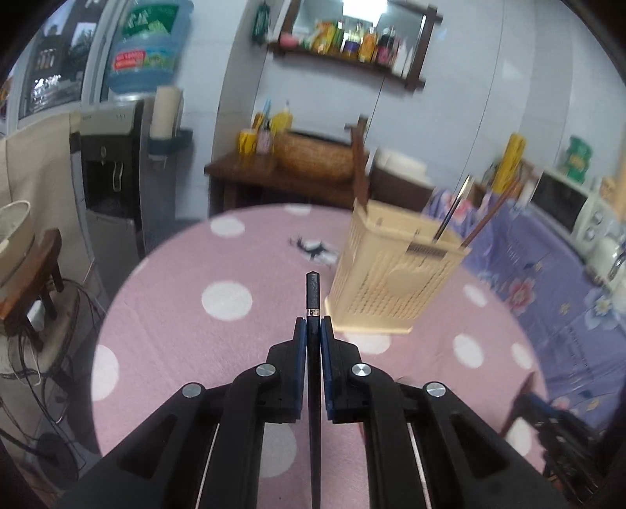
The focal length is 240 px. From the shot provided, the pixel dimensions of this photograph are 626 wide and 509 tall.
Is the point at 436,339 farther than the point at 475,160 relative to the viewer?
No

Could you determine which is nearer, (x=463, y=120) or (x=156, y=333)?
(x=156, y=333)

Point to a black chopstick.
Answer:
(313, 289)

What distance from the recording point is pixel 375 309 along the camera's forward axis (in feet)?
0.95

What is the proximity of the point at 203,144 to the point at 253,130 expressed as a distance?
29.5cm

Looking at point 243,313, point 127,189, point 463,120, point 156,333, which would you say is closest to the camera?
point 156,333

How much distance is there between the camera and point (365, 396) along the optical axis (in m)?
0.07

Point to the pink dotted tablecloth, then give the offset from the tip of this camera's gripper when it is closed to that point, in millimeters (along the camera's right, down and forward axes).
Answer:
(187,344), offset (-141, 57, 103)

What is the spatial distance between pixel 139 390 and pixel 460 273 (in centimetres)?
67.3

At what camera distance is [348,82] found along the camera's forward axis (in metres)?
0.91

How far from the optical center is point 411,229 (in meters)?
0.29

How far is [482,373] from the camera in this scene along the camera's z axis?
284 mm

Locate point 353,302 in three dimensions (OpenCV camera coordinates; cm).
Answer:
(4.7, 4.7, 27.9)

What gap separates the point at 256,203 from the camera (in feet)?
3.34

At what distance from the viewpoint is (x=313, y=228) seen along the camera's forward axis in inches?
20.70

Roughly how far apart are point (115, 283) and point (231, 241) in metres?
0.85

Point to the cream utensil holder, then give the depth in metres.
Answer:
(391, 282), 0.259 metres

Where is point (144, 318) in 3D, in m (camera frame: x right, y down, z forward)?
(-0.208, 0.068, 0.238)

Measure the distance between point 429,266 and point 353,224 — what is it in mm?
99

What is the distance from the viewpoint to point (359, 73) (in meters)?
0.88
